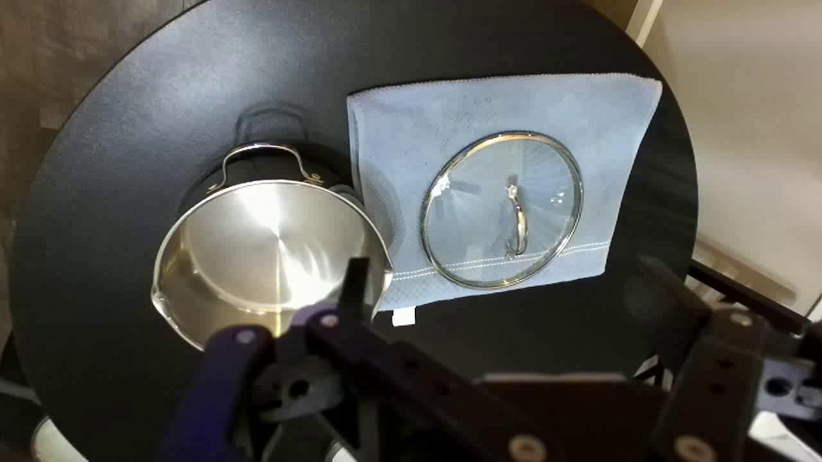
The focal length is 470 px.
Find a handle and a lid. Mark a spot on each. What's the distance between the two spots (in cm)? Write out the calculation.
Handle: pixel (515, 249), depth: about 71.5 cm
Lid: pixel (503, 199), depth: about 68.0 cm
Gap across the image: about 7.7 cm
Depth gap = 71.5 - 68.0 = 3.5 cm
Total distance = sqrt(gap across the image^2 + depth gap^2) = sqrt(7.7^2 + 3.5^2) = 8.5 cm
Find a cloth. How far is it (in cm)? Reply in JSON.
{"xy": [418, 120], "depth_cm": 59.3}
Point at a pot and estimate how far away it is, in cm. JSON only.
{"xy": [255, 252], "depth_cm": 62.3}
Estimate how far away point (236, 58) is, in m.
0.519
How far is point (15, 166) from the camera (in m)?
1.315
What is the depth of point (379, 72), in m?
0.562
